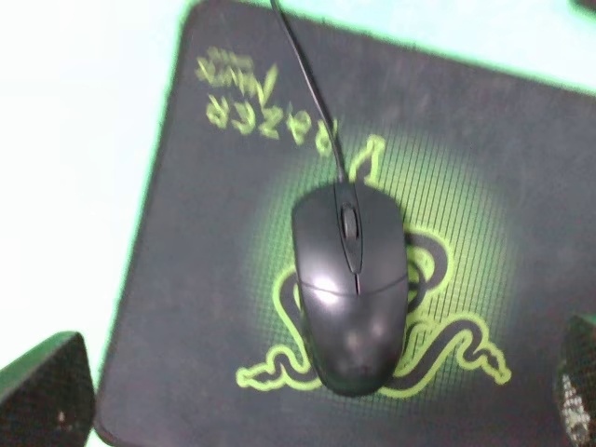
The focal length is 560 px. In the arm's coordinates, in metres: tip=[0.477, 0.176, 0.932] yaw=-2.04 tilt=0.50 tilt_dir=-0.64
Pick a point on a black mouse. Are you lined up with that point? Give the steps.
Black mouse: pixel (346, 223)
Spot straight below the gripper: (277, 311)
Offset right in the picture ≈ 0.035 m
Offset up in the picture ≈ 0.047 m
Picture right, in the arm's axes = (cos(yaw), sin(yaw)) = (cos(-2.04), sin(-2.04)) = (-0.452, -0.892)
Picture up, in the arm's axes = (-sin(yaw), cos(yaw)) = (0.892, -0.452)
Move = offset right * picture right + offset up * picture up = 0.035 * (-0.452, -0.892) + 0.047 * (0.892, -0.452) = (0.026, -0.052) m
New position = tip + move = (0.477, 0.176) + (0.026, -0.052) = (0.503, 0.124) m
Length of the move = sqrt(0.026^2 + (-0.052)^2) = 0.058 m
Lined up (within 0.02 m)? 0.058 >= 0.02, so no
